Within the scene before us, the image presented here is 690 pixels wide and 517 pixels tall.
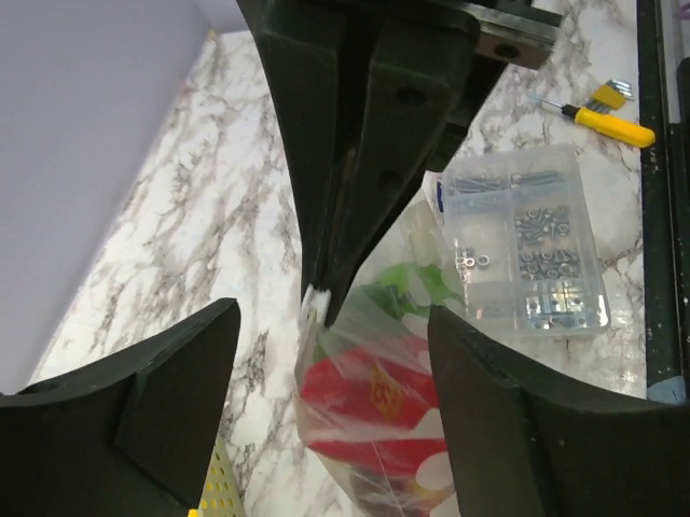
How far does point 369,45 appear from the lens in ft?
0.340

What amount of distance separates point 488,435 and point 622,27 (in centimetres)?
64.4

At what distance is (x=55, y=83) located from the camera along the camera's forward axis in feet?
1.879

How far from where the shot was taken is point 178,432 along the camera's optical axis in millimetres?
99

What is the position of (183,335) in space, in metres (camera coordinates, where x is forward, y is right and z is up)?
(0.109, -0.042, -0.019)

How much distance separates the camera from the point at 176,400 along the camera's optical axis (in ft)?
0.320

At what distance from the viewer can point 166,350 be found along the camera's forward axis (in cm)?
9.8

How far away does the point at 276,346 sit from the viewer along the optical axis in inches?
18.90

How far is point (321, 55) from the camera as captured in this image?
95 millimetres

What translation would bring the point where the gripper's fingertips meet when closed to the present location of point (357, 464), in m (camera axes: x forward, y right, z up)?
(0.060, 0.011, -0.082)

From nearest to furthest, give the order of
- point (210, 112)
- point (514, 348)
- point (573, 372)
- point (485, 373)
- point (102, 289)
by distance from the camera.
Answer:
1. point (485, 373)
2. point (573, 372)
3. point (514, 348)
4. point (102, 289)
5. point (210, 112)

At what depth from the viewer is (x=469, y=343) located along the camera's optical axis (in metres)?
0.105

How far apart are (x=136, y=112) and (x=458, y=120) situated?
27.82 inches

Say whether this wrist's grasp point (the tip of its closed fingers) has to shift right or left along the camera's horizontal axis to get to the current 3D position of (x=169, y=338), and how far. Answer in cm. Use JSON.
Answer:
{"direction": "left", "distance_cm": 3.8}

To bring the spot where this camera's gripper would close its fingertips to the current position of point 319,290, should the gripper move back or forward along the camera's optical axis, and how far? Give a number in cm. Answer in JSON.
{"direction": "forward", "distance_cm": 1.9}

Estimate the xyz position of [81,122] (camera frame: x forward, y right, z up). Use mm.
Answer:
(611, -390, 207)

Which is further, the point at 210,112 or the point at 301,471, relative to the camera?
the point at 210,112

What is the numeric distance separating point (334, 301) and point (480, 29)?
0.108m

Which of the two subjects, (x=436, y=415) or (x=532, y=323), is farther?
(x=532, y=323)

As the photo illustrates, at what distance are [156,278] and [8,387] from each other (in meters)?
0.237

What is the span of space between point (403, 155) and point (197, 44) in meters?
0.856

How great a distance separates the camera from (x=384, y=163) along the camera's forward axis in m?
0.122

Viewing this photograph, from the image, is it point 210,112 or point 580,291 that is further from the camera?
point 210,112

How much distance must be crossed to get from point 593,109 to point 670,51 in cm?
11.7

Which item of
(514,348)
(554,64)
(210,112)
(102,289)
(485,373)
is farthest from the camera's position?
(210,112)

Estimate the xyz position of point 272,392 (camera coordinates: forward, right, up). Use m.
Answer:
(0.457, -0.082, -0.140)

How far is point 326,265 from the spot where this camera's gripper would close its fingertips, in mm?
22
